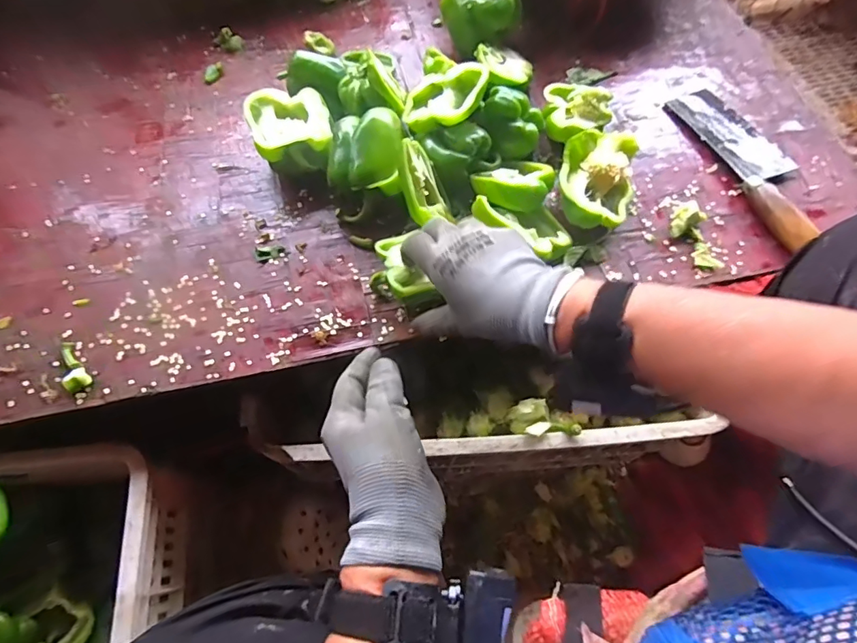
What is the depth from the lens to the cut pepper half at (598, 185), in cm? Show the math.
Edge pixels: (592, 129), (592, 229)
True size across the view ≈ 10.4 cm
Size in pixels = 229 − 129 = 100 px
Focal length ≈ 480 px
Distance from the camera = focal length × true size ÷ size in pixels = 480 × 10.4 ÷ 100 = 49.9 cm
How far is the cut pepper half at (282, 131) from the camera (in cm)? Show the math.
Edge pixels: (245, 120), (331, 121)
True size across the view ≈ 9.3 cm
Size in pixels = √((331 − 245)² + (121 − 120)²) = 86 px
Distance from the camera = focal length × true size ÷ size in pixels = 480 × 9.3 ÷ 86 = 51.9 cm
